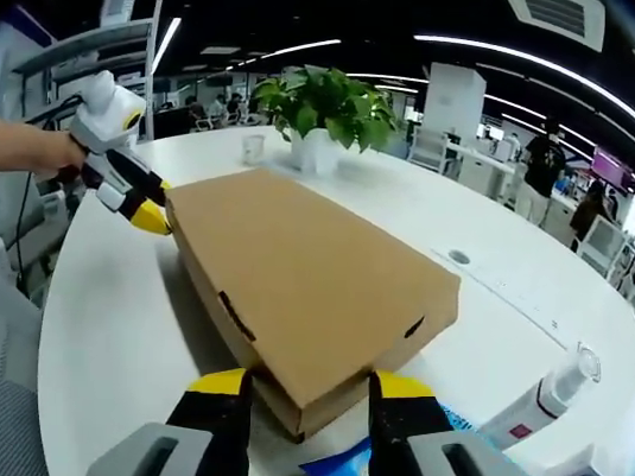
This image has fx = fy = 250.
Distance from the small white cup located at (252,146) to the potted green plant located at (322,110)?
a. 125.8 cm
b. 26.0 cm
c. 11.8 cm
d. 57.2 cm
b

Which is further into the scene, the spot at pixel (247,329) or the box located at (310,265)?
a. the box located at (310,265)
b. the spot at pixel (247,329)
a

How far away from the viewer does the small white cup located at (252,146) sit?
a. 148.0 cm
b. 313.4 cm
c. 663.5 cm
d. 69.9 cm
d

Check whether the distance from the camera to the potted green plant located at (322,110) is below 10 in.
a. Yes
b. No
b

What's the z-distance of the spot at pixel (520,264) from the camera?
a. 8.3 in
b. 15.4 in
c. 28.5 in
b

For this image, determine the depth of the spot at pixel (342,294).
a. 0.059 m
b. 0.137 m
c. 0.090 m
b

